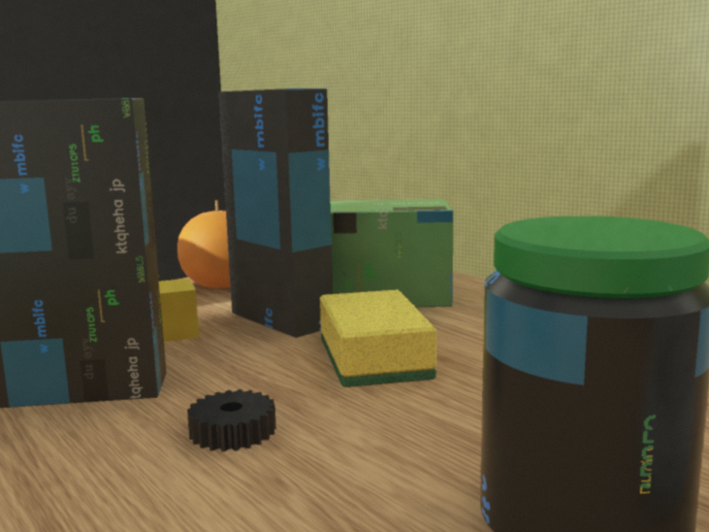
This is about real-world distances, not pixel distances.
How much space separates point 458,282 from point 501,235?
1.312ft

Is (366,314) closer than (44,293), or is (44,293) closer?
(44,293)

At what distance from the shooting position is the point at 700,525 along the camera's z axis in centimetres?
28.0

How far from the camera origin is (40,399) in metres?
0.399

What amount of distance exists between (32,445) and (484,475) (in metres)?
0.227

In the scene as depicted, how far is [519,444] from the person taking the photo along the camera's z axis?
0.813 ft

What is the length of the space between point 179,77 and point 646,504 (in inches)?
34.38

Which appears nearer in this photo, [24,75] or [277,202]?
[277,202]

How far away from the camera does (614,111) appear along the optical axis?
274.6 centimetres

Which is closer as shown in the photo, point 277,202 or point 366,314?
point 366,314

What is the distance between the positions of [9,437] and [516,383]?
26.6cm

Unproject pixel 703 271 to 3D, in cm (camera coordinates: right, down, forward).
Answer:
(11.4, 0.2, 23.3)

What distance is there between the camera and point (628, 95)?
270.3 centimetres

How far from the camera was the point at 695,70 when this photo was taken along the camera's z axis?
2.548 metres

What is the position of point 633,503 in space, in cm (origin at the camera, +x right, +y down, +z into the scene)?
(9.2, 7.8, 23.6)

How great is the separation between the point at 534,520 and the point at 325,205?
0.980 ft

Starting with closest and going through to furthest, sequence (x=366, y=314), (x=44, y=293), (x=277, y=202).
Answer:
1. (x=44, y=293)
2. (x=366, y=314)
3. (x=277, y=202)

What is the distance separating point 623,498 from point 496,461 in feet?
0.147

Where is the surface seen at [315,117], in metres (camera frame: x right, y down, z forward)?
(-0.027, -0.102, 0.485)

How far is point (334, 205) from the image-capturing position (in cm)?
59.4

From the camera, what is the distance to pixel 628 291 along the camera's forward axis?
0.730 ft

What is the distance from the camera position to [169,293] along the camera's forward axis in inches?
19.57

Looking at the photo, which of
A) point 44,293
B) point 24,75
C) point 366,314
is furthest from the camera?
point 24,75
